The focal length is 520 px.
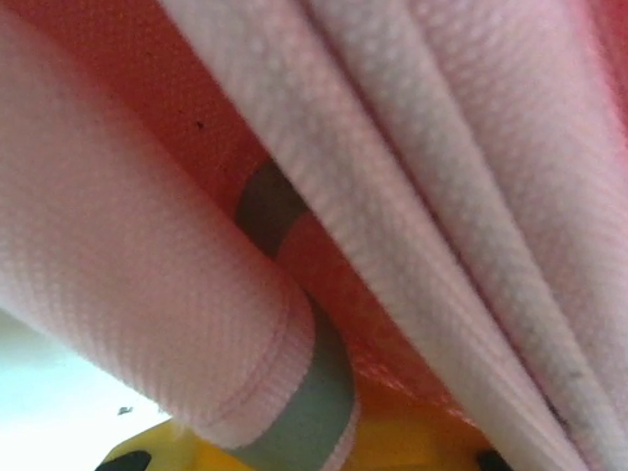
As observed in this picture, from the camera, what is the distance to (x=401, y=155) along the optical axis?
53 millimetres

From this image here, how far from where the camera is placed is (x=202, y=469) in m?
0.062

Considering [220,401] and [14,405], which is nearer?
[220,401]

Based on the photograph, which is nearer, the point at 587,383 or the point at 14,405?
the point at 587,383

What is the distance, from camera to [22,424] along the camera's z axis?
0.332 ft

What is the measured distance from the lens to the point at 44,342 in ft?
0.330

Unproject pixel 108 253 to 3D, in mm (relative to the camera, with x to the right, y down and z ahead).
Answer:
(-20, 2, 50)

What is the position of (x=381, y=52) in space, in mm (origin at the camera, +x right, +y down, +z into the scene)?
(6, -18, 49)

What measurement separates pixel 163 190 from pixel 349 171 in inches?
0.77

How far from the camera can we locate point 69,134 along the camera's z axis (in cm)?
4.9

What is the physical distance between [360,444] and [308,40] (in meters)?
0.049

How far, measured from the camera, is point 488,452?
6.5 cm

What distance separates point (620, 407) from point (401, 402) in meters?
0.028

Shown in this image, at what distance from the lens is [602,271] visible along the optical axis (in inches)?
2.44

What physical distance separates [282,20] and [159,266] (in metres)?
0.027

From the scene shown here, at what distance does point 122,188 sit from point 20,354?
0.218ft

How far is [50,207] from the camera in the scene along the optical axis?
1.88 inches

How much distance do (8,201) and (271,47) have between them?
2.8 centimetres

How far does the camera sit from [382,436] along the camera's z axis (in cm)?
7.0

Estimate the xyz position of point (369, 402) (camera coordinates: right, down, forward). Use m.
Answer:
(0.008, 0.023, 0.072)

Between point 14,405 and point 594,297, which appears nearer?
point 594,297
